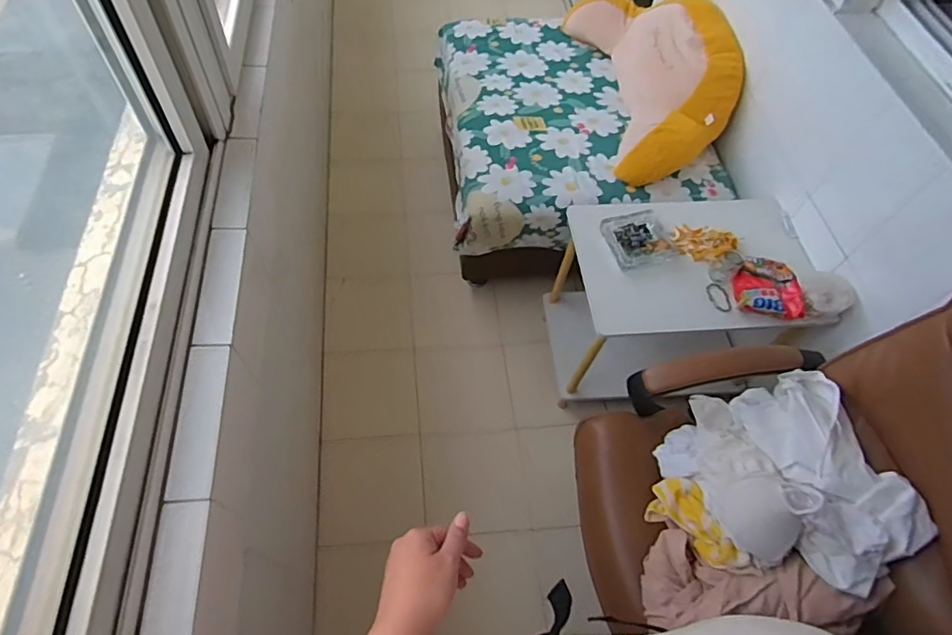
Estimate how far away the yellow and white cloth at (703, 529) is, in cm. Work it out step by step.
Edges: (652, 490), (750, 560)
Physical size: about 22.2 cm
Size in pixels = sqrt((750 - 652)^2 + (560 - 490)^2) = 120 px
Focal length: about 540 px
Depth = focal length * physical size / size in pixels = 540 * 22.2 / 120 = 99.9 cm
